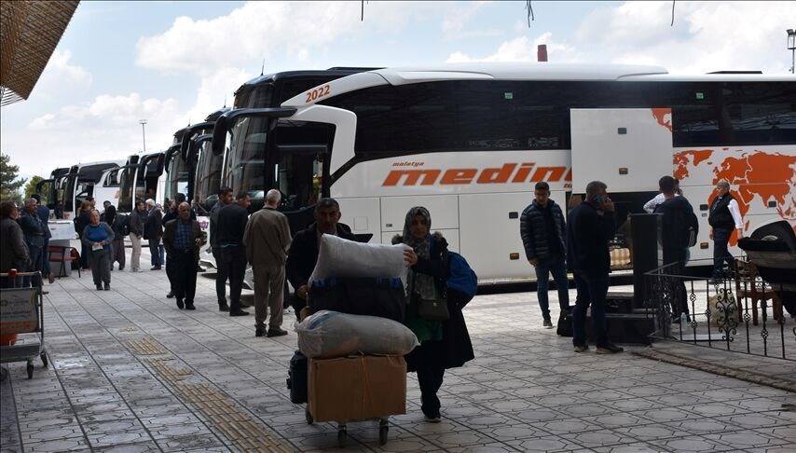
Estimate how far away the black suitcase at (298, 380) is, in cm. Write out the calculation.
Edges: (296, 350), (296, 404)
Actual size: about 39.5 cm
Apparent size = 404 - 350 = 54 px
Focal length: about 1040 px
Depth = focal length * actual size / apparent size = 1040 * 39.5 / 54 = 760.7 cm
